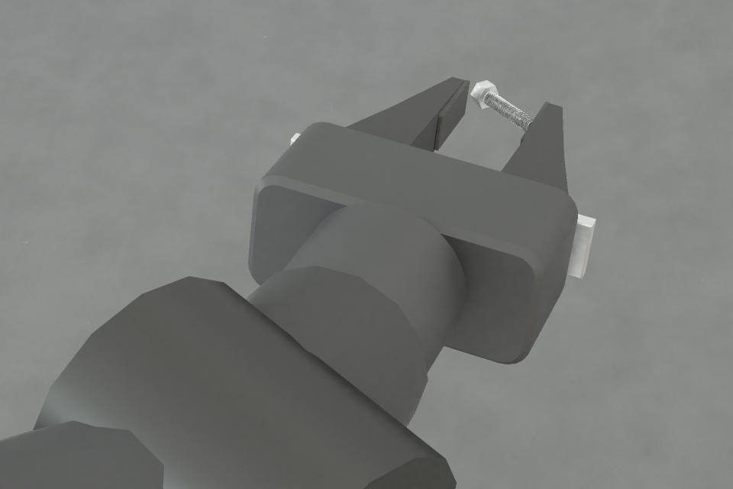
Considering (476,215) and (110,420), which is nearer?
(110,420)

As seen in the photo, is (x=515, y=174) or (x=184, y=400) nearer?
(x=184, y=400)

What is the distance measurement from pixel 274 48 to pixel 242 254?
12.31 inches

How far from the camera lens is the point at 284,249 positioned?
24.96 inches

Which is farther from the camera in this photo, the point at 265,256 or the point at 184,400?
the point at 265,256

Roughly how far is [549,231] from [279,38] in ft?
5.32

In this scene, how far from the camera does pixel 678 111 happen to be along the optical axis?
2.11m

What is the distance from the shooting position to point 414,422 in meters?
1.86

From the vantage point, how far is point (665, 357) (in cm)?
189.8

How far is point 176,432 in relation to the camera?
0.49 meters

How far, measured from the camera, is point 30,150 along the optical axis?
211.3 centimetres

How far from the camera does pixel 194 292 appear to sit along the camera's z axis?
0.53 m

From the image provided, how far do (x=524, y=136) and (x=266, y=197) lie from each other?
12.0 centimetres

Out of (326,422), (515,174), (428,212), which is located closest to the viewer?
(326,422)

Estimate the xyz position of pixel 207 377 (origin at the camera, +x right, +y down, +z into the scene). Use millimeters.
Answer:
(-43, 36, 500)

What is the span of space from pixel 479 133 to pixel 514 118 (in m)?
1.38

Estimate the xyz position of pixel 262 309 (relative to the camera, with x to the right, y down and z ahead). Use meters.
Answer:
(-0.031, 0.019, 0.551)

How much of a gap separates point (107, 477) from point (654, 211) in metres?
1.58

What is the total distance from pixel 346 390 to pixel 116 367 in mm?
64

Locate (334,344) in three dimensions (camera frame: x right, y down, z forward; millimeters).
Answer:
(-9, 29, 536)

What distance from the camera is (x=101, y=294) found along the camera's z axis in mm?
1979

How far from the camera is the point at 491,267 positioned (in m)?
0.61

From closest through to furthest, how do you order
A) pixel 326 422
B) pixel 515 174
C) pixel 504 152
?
pixel 326 422 → pixel 515 174 → pixel 504 152
